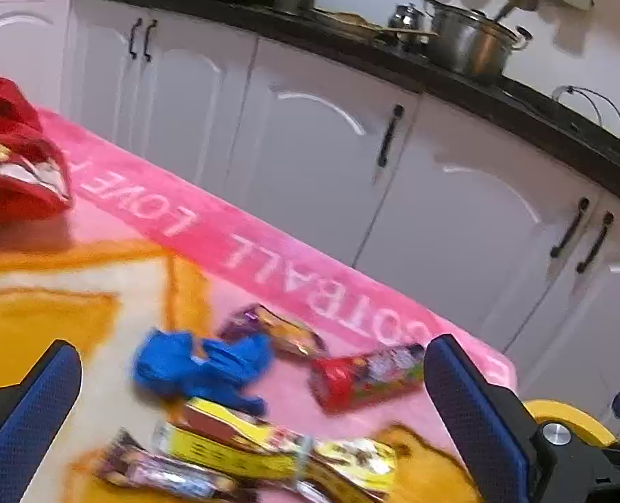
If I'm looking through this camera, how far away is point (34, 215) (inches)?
11.1 inches

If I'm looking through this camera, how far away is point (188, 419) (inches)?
8.1 inches

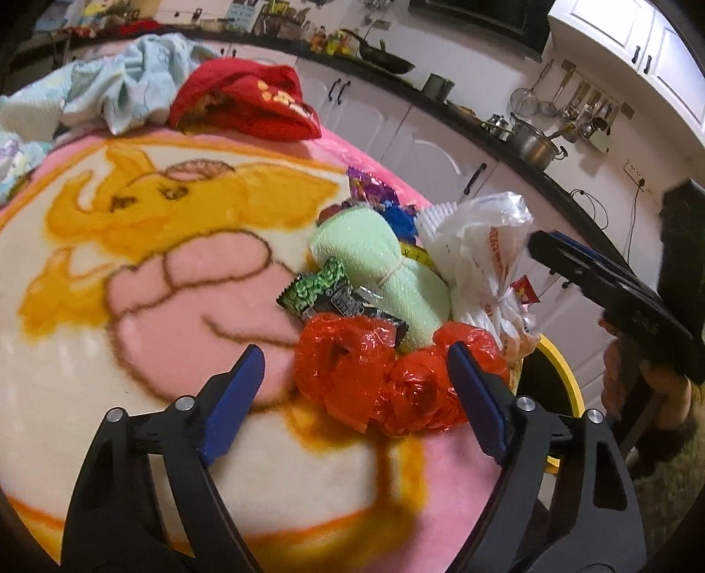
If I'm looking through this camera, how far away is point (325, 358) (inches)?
4.9 inches

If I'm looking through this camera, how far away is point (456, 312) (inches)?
8.1 inches

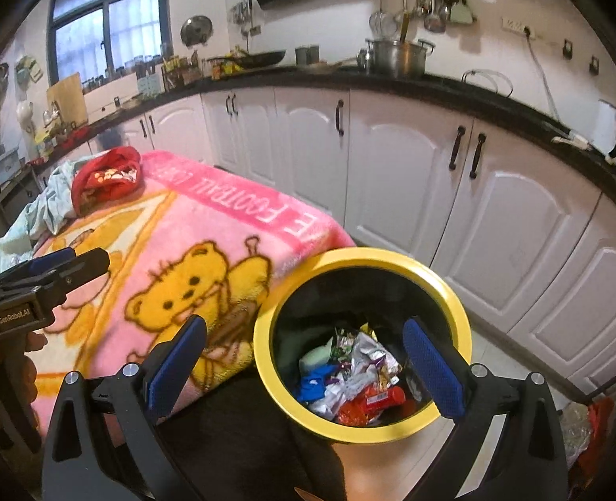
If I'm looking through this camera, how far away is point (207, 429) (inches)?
7.2 inches

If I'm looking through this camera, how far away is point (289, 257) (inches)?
12.1 inches

